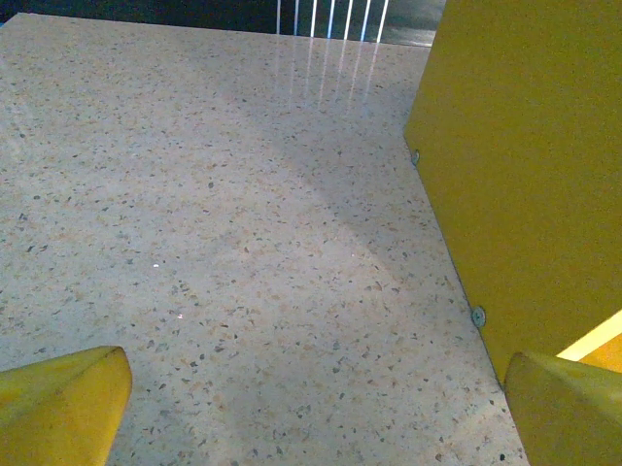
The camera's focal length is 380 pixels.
please estimate depth for the point at (x=327, y=147)
In cm, please. Number only. 27.7
please estimate depth for the point at (x=610, y=131)
In cm, please. Number only. 11.5
please estimate depth for the point at (x=190, y=294)
In cm, please. Number only. 18.6
please estimate depth for the point at (x=570, y=171)
In cm, please. Number only. 12.9
please estimate depth for the point at (x=235, y=261)
In cm, please. Number only. 20.2
please estimate depth for the point at (x=217, y=43)
In cm, please. Number only. 37.4
Roughly how far is the point at (x=570, y=171) from the point at (x=217, y=43) in the actual scene (cm)? Number only. 34.8
